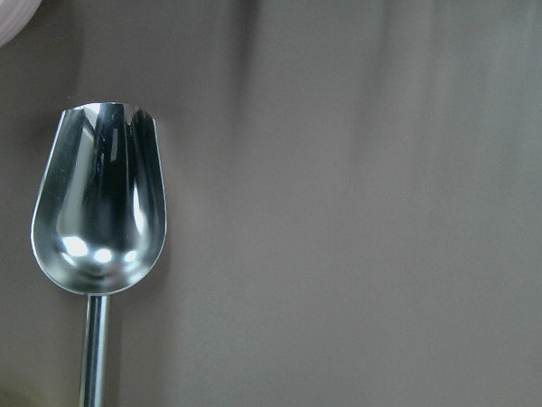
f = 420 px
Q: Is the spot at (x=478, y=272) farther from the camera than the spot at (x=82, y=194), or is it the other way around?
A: spot at (x=478, y=272)
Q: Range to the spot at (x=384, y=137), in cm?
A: 35
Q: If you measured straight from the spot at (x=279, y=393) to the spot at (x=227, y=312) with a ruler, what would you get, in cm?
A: 9
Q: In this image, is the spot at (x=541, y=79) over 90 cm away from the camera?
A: No.
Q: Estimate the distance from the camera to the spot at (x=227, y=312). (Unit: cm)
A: 36
